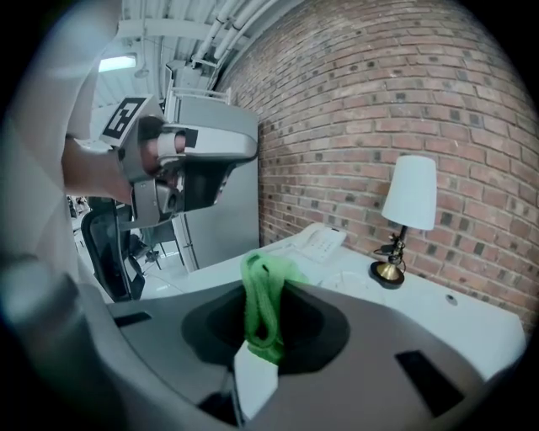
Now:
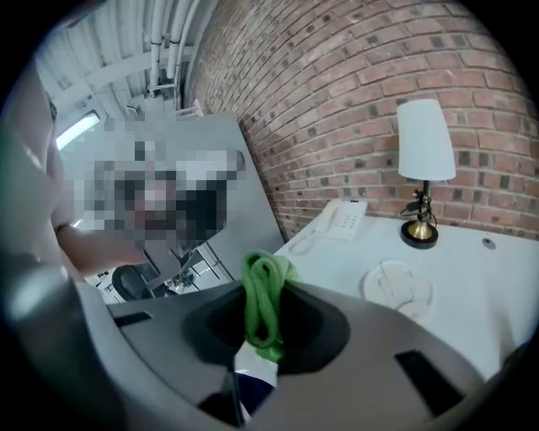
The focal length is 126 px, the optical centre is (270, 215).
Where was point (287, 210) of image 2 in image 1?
[272, 219]
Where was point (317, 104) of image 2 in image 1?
[332, 135]
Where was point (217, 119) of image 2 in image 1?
[241, 114]
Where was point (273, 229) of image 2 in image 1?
[253, 233]
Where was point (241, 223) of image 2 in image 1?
[225, 216]
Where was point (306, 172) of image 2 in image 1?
[302, 190]
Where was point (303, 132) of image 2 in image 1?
[311, 154]
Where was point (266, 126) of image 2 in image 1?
[281, 138]
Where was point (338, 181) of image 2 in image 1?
[326, 207]
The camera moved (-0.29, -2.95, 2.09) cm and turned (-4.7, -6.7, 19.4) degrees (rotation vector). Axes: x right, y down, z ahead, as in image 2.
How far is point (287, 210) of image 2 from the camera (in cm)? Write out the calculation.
Same point in image 1: (272, 219)
Lens distortion: small
Corrected for the turn = (272, 219) rotated by (4.7, 6.7, -19.4) degrees = (286, 205)
Shift in y = 205 − 210 = -5 px, too small to triangulate
Depth by eye ≈ 92.0 cm
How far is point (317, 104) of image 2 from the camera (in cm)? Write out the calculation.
Same point in image 1: (332, 135)
Lens distortion: too large to triangulate
Depth by eye ≈ 39.8 cm
